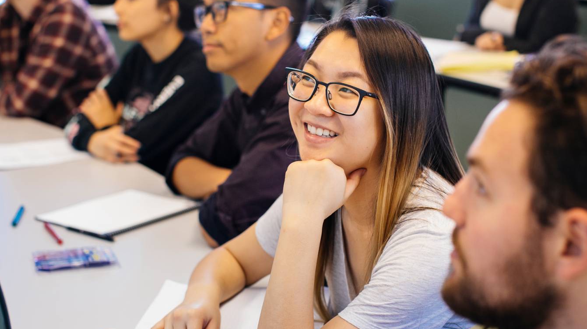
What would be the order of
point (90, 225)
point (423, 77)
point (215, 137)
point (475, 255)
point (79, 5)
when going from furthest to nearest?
point (79, 5), point (215, 137), point (90, 225), point (423, 77), point (475, 255)

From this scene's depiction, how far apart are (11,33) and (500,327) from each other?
265cm

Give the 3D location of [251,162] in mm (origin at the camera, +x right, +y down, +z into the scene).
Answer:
(-95, -5, 1509)

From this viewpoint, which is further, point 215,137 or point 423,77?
point 215,137

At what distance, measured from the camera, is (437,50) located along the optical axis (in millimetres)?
3269

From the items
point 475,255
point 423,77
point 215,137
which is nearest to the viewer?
point 475,255

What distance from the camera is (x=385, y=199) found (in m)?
1.04

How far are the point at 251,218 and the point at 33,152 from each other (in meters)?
0.99

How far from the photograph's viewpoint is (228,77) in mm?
3491

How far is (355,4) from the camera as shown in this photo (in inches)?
47.5

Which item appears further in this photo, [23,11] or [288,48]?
[23,11]

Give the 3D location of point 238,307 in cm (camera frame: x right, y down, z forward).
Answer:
(-10, 26, 121)

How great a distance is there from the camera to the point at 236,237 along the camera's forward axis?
1.34 meters

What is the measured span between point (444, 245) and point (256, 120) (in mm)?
834

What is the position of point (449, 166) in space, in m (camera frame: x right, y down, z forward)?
(0.26, 0.00, 1.11)

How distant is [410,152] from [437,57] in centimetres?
214

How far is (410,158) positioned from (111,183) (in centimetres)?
110

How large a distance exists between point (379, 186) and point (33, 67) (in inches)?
75.3

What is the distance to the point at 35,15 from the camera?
2.67 meters

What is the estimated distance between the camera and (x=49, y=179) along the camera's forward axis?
6.24 ft

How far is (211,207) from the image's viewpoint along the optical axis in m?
1.49

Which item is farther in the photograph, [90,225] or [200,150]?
[200,150]

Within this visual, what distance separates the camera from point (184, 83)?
2096mm
